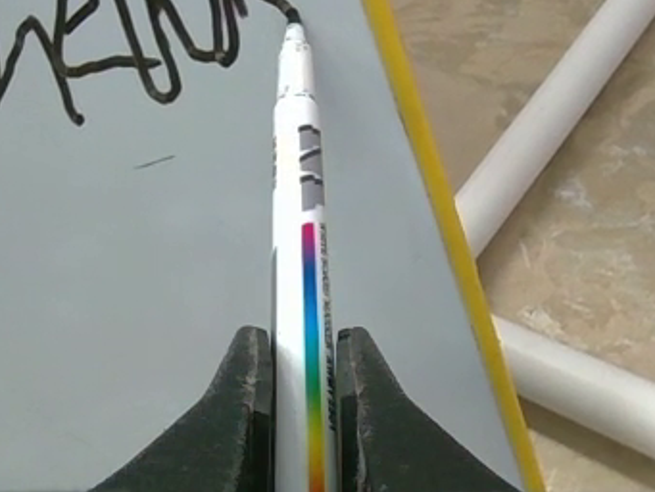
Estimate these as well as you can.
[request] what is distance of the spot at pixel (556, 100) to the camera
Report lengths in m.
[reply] about 0.401 m
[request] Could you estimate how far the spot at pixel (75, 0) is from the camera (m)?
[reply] about 0.205 m
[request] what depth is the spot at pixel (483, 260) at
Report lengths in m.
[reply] about 0.390 m
